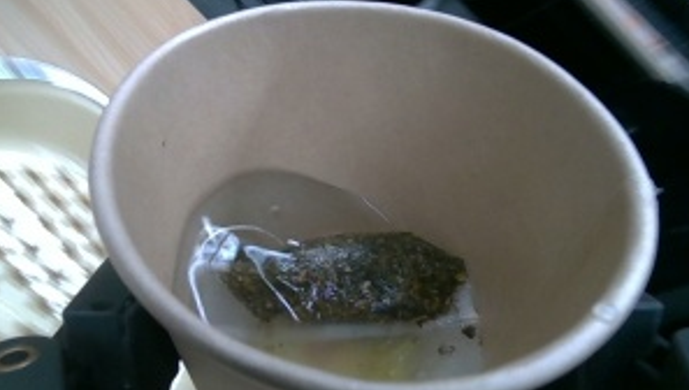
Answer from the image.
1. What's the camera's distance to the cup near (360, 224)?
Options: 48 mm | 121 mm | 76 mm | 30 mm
121 mm
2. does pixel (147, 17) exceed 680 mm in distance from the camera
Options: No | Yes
No
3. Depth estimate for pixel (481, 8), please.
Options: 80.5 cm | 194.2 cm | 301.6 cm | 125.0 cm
194.2 cm
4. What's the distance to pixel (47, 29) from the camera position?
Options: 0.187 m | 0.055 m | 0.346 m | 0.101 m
0.346 m
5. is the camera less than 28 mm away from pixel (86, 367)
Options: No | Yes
No
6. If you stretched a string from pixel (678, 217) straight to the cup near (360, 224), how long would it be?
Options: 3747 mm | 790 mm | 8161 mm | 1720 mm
1720 mm
